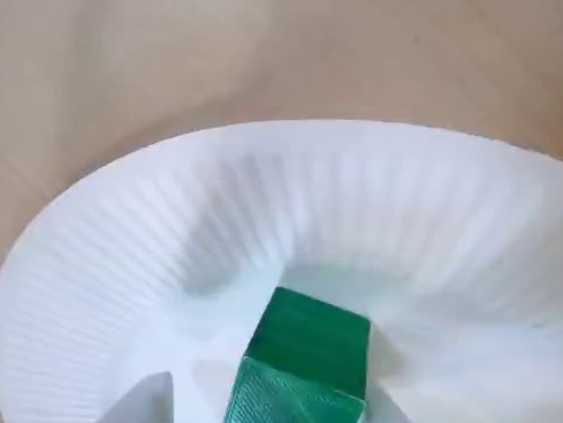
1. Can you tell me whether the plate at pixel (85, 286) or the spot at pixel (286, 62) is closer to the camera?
The spot at pixel (286, 62), I think.
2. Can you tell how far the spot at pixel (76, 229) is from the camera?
8.9 centimetres from the camera.
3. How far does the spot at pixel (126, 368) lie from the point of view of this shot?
I'd estimate 10.7 centimetres.
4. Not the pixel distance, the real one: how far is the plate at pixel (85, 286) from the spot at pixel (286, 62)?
roughly 7.1 centimetres
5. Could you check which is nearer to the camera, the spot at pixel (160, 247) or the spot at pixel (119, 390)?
The spot at pixel (160, 247) is the nearer one.
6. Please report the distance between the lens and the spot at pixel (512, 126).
Roughly 7.1 centimetres from the viewpoint.
